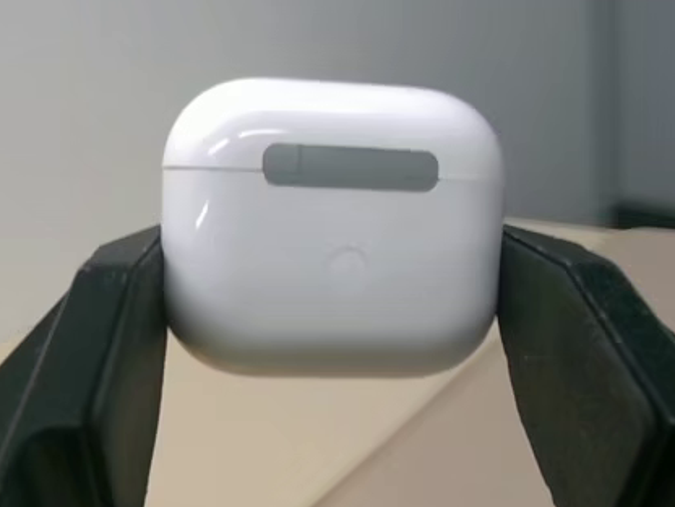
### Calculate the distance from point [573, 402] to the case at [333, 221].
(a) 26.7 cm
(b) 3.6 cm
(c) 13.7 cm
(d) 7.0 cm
(b)

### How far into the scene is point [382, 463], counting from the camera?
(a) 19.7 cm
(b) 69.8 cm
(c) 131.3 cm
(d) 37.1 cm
(d)

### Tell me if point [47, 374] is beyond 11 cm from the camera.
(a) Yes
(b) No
(b)

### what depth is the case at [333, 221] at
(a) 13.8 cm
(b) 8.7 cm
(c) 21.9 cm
(b)

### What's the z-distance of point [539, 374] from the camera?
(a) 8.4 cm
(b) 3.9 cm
(a)

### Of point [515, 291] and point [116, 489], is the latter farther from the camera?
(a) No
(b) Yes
(a)

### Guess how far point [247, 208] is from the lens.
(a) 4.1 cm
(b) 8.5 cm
(b)

